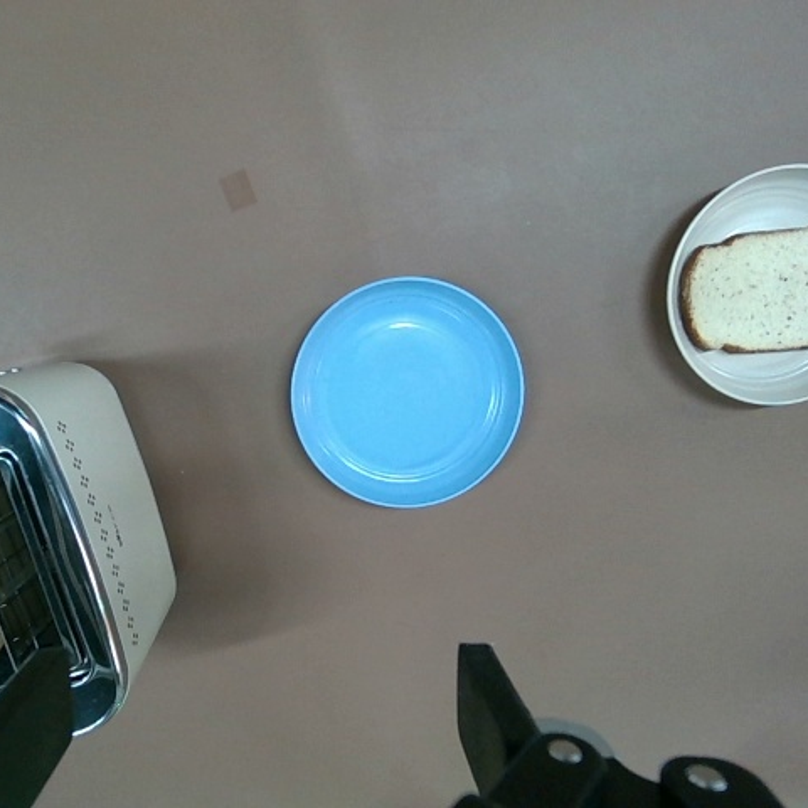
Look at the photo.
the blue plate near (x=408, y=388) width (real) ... 199mm
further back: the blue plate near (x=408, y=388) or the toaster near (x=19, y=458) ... The blue plate
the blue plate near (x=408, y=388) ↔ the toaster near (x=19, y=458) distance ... 317mm
